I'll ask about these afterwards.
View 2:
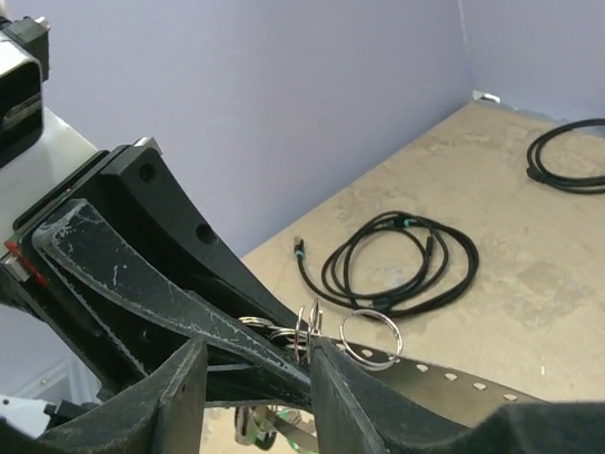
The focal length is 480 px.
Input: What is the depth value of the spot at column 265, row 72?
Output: Its depth is about 69.9 centimeters.
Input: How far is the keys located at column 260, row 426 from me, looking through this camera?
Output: 23.7 centimeters or so.
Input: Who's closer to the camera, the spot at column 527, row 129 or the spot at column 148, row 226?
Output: Pretty sure it's the spot at column 148, row 226.
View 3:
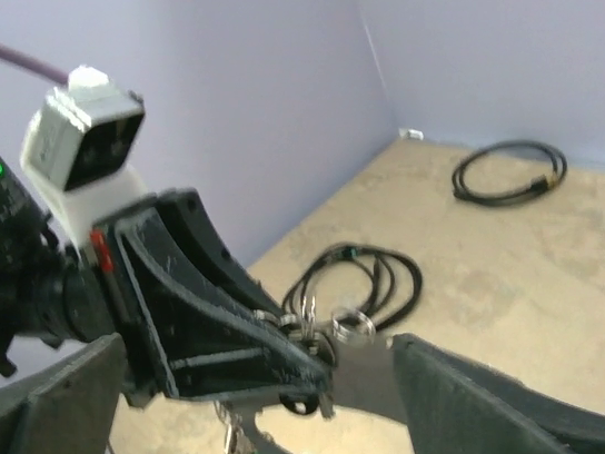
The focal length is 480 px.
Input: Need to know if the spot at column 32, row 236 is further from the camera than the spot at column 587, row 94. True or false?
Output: False.
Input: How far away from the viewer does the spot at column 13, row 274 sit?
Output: Close to 26.1 centimeters.
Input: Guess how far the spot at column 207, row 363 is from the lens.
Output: About 23.7 centimeters from the camera.
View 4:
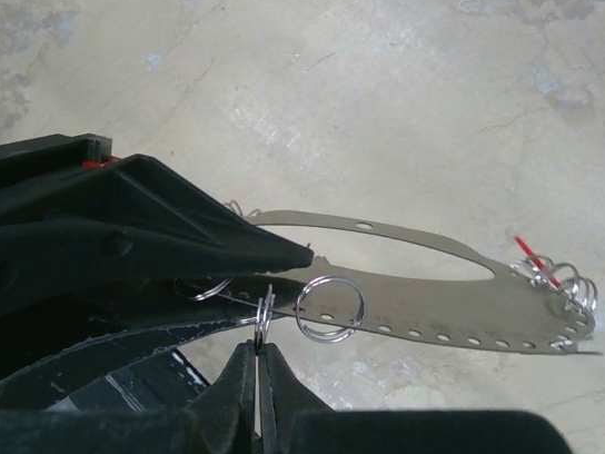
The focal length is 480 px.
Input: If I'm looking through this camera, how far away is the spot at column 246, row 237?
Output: Its depth is about 17.8 centimeters.
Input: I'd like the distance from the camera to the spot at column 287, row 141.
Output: Approximately 41.3 centimeters.
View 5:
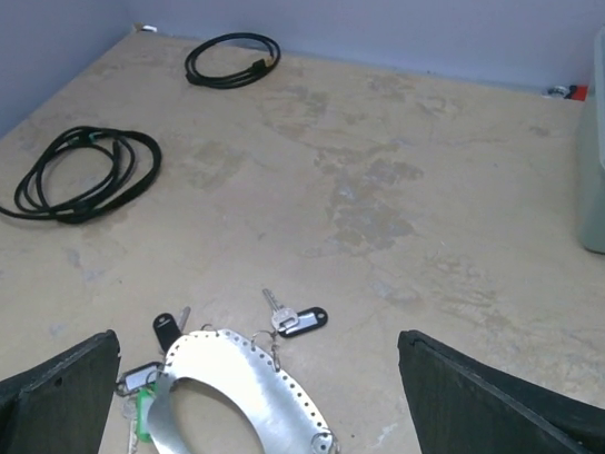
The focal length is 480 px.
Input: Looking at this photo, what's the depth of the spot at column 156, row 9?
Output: Looks like 86.5 centimeters.
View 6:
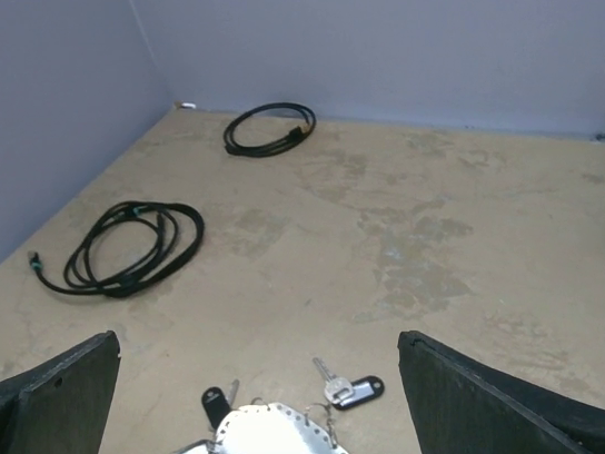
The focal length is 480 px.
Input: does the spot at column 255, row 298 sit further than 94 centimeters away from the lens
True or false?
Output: False.
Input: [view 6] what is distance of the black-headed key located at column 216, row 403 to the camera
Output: Estimated at 43.8 centimeters.
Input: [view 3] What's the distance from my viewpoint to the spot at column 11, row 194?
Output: Around 24.6 centimeters.
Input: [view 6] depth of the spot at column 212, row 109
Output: Close to 92.7 centimeters.
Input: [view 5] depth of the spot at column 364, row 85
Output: The spot at column 364, row 85 sits about 68.2 centimeters away.
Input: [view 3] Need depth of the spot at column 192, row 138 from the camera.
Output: Somewhere near 73.3 centimeters.
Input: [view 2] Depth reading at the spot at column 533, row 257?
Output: The camera is 57.3 centimeters from the spot at column 533, row 257.
